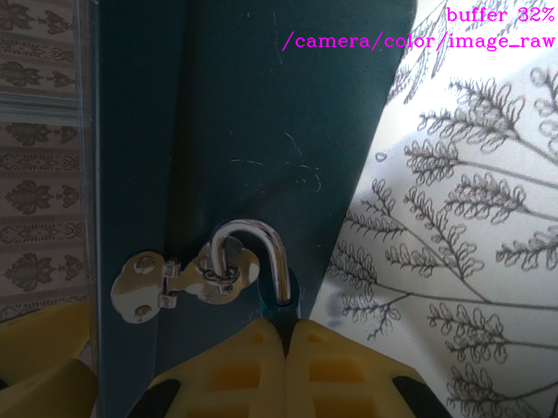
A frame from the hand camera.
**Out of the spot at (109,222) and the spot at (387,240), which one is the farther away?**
The spot at (387,240).

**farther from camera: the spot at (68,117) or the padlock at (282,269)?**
The spot at (68,117).

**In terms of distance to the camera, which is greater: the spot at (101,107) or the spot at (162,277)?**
The spot at (162,277).

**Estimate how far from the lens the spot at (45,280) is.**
Approx. 61.3 cm.

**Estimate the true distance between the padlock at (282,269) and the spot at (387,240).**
Approx. 3.3 cm.

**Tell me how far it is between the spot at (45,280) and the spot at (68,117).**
Approx. 33.1 cm.

